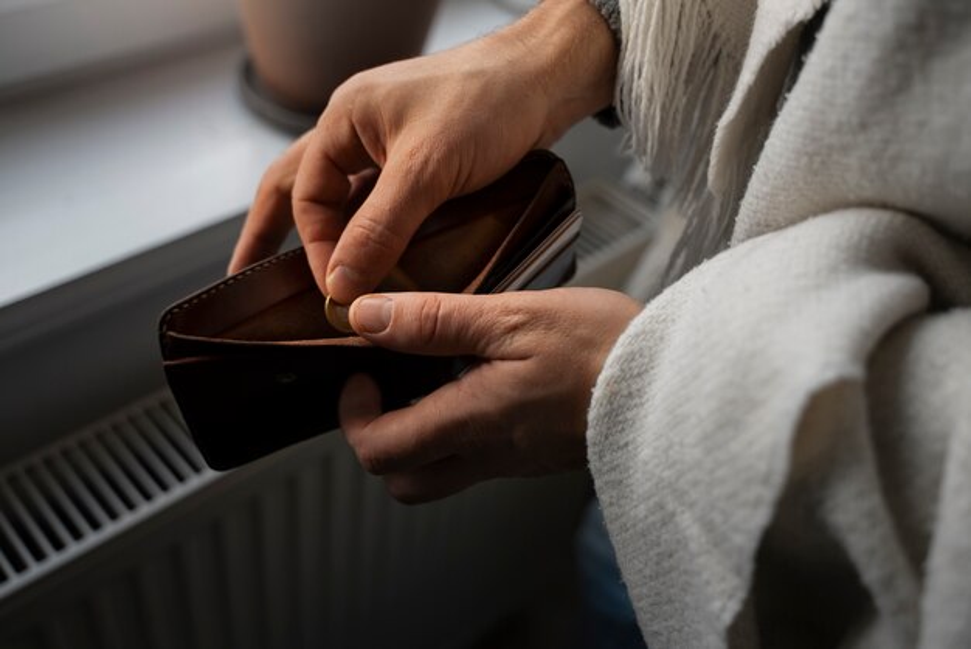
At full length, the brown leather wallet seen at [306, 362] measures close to 7 in.
